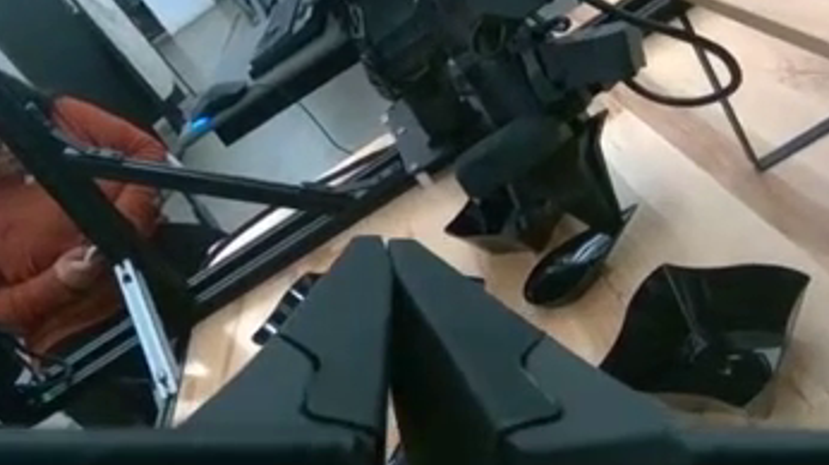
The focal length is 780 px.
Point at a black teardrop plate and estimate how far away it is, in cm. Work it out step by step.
Pixel: (569, 267)
Edge pixels: (534, 303), (631, 207)
Span in pixels = √((631 - 534)² + (303 - 207)²) = 136 px
Real span ≈ 9.9 cm
Depth = focal length · real span / span in pixels = 780 · 9.9 / 136 = 56.8 cm
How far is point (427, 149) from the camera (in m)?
0.802
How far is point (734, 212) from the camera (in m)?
0.495
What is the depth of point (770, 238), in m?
0.461
